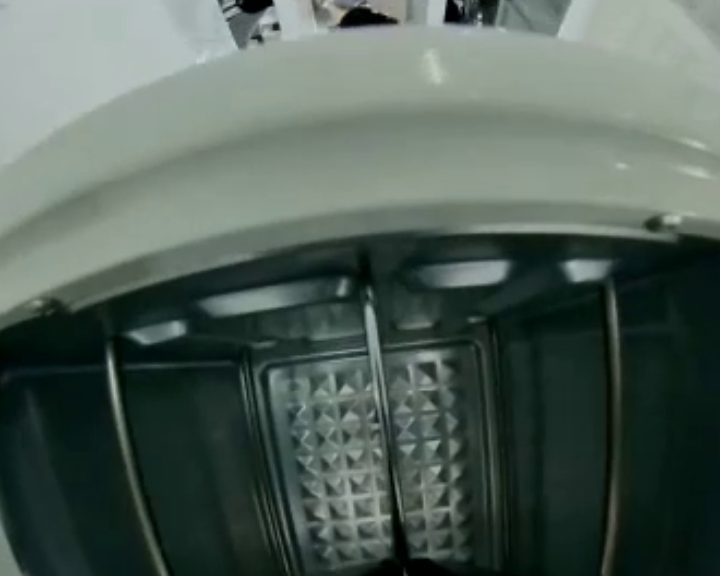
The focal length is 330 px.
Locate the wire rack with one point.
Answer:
[376,400]

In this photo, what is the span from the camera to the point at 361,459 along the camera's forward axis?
0.27 m

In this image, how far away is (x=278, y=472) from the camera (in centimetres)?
27.5

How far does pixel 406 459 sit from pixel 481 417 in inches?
3.16

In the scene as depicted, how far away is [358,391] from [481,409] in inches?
4.53

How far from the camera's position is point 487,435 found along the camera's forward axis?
26.8 centimetres

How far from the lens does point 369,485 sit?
267 mm

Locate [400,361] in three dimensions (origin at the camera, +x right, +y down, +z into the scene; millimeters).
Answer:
(36, 65, 291)

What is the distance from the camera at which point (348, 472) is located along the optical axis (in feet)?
0.89

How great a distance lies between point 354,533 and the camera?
25.7cm

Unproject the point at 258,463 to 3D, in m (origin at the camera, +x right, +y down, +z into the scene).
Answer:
(-0.100, 0.157, 0.274)

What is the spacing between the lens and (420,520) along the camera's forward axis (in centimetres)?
25.6

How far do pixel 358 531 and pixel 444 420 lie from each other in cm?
13.9

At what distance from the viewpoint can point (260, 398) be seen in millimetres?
291
